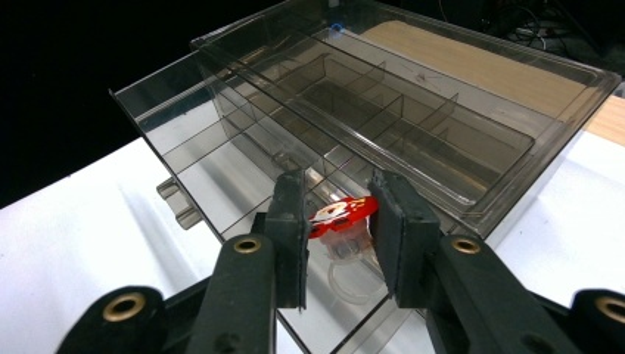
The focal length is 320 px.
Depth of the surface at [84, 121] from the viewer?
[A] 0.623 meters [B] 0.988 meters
A

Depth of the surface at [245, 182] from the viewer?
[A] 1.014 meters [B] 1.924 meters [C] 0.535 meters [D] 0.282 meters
D

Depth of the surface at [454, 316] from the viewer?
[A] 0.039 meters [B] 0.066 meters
B

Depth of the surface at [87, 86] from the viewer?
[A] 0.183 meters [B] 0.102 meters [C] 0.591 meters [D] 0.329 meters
C

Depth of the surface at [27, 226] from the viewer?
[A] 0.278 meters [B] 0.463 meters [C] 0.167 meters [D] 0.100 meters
A

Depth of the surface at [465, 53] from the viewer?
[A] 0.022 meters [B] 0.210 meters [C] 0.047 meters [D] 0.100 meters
B

